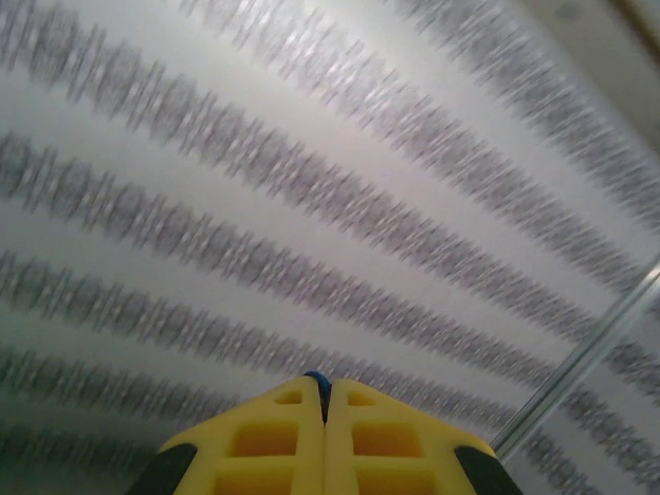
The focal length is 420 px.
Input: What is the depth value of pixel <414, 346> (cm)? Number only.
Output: 75.4
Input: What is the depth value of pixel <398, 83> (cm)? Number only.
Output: 52.4
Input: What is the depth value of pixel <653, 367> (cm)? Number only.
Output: 80.6
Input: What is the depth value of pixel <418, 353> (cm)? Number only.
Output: 76.7
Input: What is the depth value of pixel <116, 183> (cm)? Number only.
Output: 47.1
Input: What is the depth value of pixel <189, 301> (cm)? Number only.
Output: 57.0
